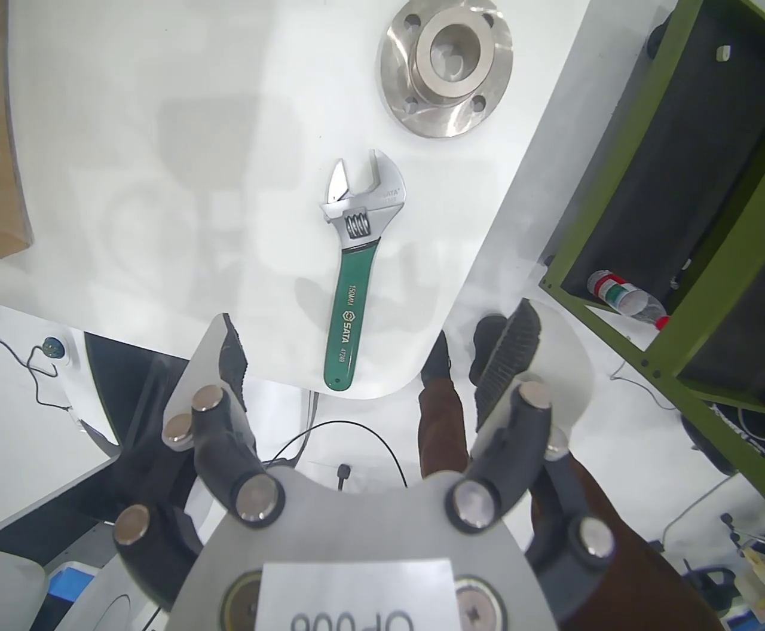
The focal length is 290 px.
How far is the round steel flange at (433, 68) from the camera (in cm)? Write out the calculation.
Actual size ≈ 5.5 cm
Edges: (381, 68), (511, 68)
Apparent size = 511 - 381 = 130 px
Distance = focal length × actual size / apparent size = 290 × 5.5 / 130 = 12.3 cm
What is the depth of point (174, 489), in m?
0.07
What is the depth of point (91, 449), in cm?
115.1
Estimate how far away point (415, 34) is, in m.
0.11
